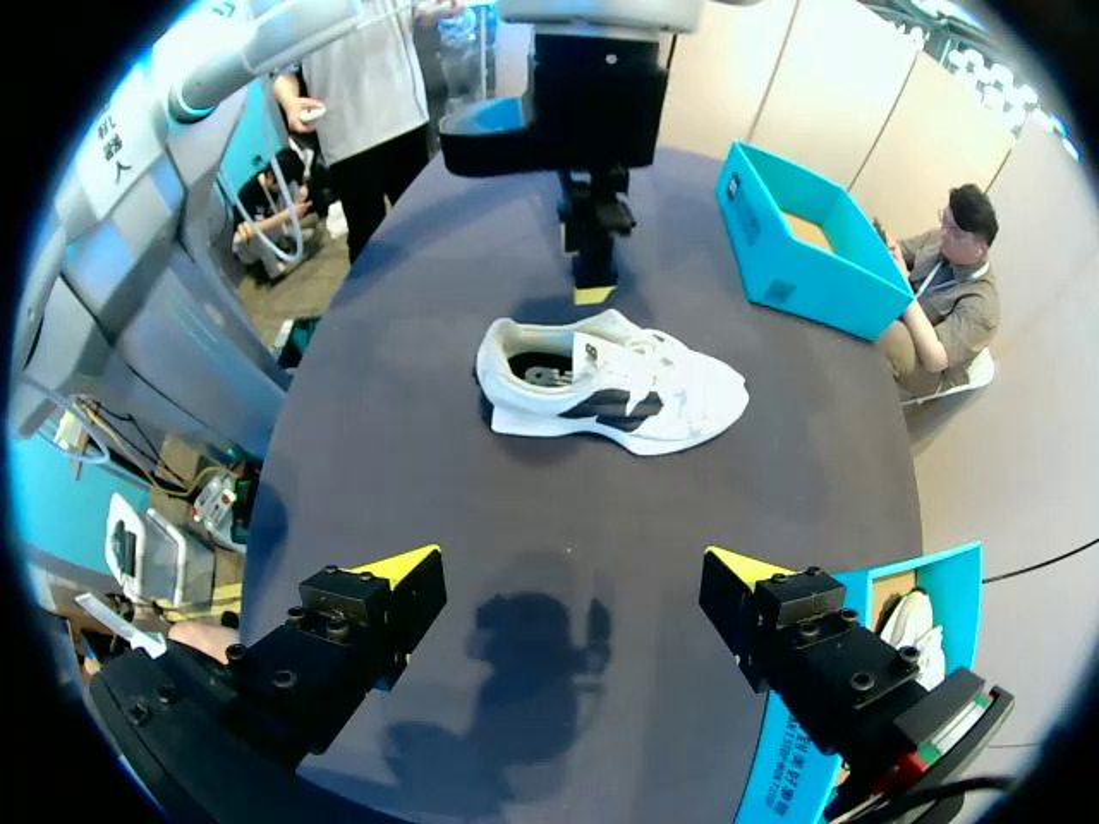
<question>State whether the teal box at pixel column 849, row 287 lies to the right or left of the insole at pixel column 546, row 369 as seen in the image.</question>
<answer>Right.</answer>
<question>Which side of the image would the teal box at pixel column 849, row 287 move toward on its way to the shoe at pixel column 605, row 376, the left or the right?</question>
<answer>Left.</answer>
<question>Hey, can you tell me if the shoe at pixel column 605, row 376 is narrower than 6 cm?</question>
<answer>No.</answer>
